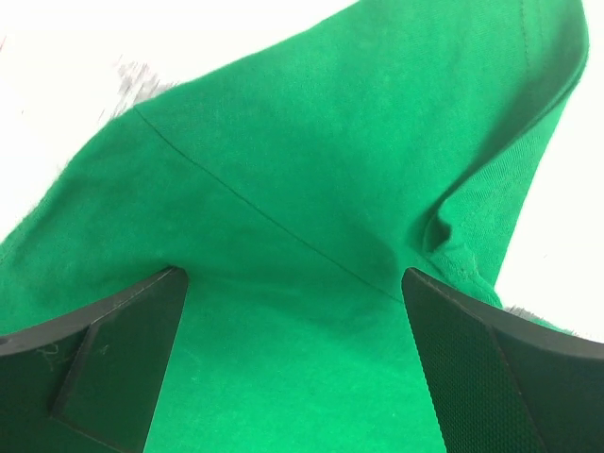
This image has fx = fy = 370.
### Let me know the depth of pixel 198,138. Tell me briefly.
Its depth is about 13.2cm.

### Let me know the depth of pixel 27,20. Tell me briefly.
Its depth is about 12.0cm.

### Let me know the depth of pixel 542,109. Tell me briefly.
Its depth is about 15.1cm.

### Let me know the depth of pixel 130,388. Tell me briefly.
Its depth is about 10.2cm.

### Let me know the depth of pixel 38,35. Tell me briefly.
Its depth is about 12.1cm.

### Let me know the depth of pixel 550,411. Tell me briefly.
Its depth is about 6.3cm.

